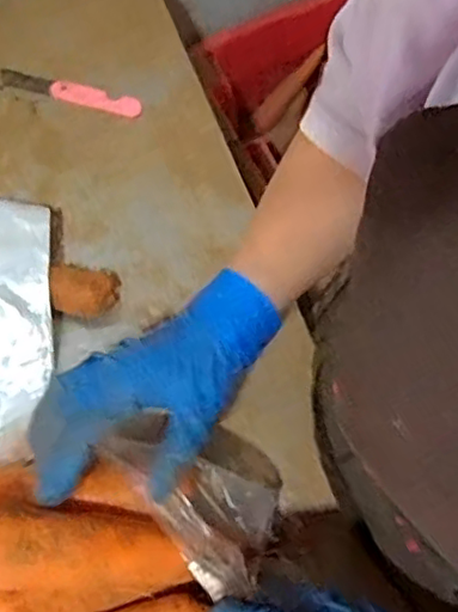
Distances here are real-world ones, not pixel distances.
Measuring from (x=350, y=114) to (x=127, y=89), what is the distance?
1.018 feet

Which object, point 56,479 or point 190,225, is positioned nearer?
point 56,479

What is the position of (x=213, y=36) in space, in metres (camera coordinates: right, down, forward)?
(-0.020, -0.352, 0.898)

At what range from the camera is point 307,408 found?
0.504 meters

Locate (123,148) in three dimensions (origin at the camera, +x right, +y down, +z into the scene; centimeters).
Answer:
(-9.6, -14.4, 62.9)

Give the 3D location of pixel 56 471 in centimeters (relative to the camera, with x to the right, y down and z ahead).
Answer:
(-9.9, 9.6, 39.9)

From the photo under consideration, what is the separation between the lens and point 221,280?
0.441 metres

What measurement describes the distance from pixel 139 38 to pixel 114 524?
0.472 meters

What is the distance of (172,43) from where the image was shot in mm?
666

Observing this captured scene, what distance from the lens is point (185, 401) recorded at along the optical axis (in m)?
0.410

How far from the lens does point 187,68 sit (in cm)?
65.0

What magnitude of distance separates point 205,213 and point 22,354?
19.2 centimetres

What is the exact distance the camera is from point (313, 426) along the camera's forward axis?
19.71 inches

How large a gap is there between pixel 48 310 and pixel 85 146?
175 mm

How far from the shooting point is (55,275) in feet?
1.788

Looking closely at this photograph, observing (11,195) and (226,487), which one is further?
(11,195)

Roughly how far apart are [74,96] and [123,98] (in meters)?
0.047

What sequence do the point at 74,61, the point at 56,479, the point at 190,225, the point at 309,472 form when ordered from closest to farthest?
the point at 56,479, the point at 309,472, the point at 190,225, the point at 74,61

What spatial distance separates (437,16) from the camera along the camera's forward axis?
272 mm

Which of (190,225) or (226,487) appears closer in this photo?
(226,487)

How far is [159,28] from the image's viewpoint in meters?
0.675

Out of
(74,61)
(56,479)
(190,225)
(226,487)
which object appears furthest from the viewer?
(74,61)

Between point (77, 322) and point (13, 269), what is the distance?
65mm
